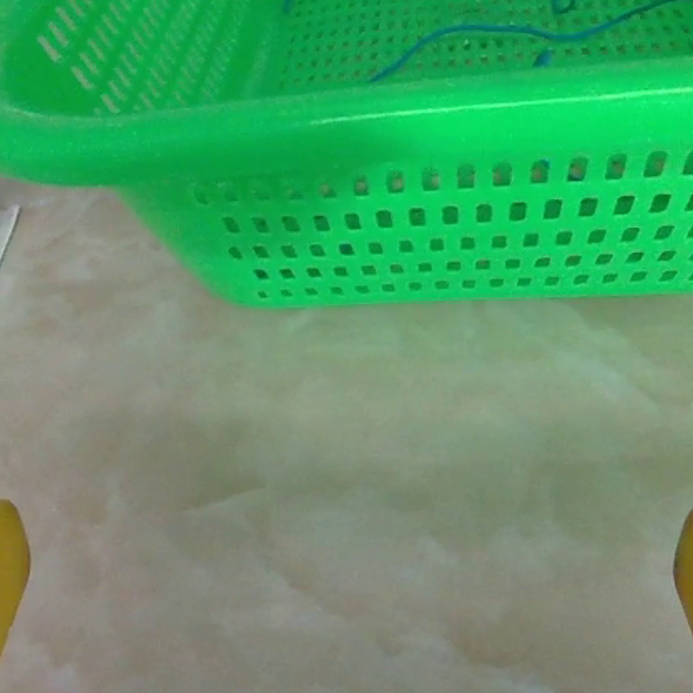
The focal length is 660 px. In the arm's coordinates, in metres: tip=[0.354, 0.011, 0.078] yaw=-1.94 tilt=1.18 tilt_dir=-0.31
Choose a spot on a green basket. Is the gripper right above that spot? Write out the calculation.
Green basket: at (117, 49)
Where the gripper would land: (387, 650)
Error right in the picture ~ -0.074 m
Error up in the picture ~ 0.155 m
Picture right, in the arm's axes = (cos(yaw), sin(yaw)) = (cos(-1.94), sin(-1.94)) = (-0.361, -0.933)
Picture up, in the arm's axes = (-sin(yaw), cos(yaw)) = (0.933, -0.361)
Move = error right * picture right + error up * picture up = -0.074 * (-0.361, -0.933) + 0.155 * (0.933, -0.361) = (0.171, 0.013) m
New position = tip + move = (0.354, 0.011) + (0.171, 0.013) = (0.525, 0.024) m
Distance to move = sqrt(0.171**2 + 0.013**2) = 0.171 m
Lined up (within 0.02 m)? 0.171 >= 0.02, so no
